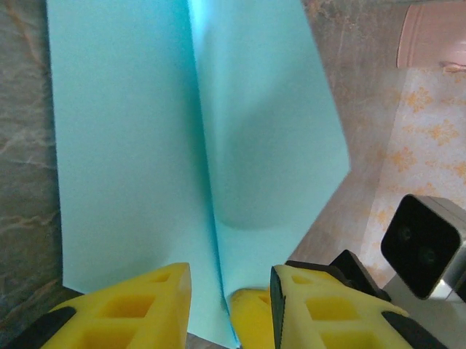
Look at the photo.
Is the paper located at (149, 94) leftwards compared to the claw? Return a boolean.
true
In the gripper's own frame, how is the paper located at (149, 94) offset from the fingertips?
0.024 metres to the left, 0.057 metres up, 0.014 metres forward
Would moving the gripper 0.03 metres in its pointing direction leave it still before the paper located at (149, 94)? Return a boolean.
false
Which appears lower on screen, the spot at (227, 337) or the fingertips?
the spot at (227, 337)
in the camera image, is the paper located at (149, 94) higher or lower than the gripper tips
higher
